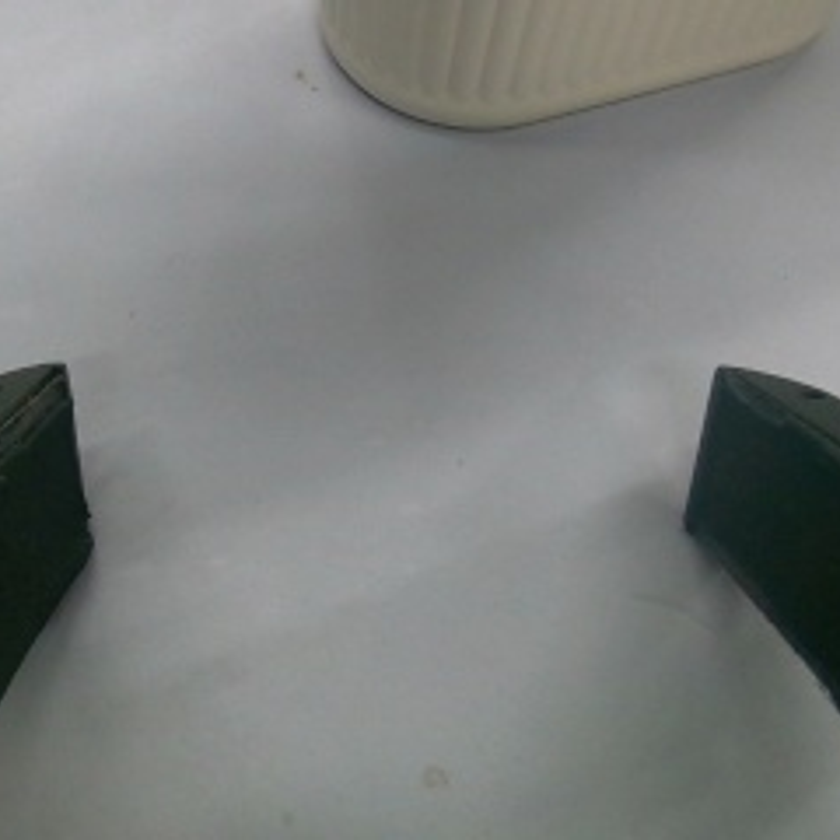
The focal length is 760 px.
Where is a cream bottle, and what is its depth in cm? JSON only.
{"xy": [561, 54], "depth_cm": 11.9}
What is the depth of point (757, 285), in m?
0.119
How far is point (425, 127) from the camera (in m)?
0.131
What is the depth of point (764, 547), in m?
0.081
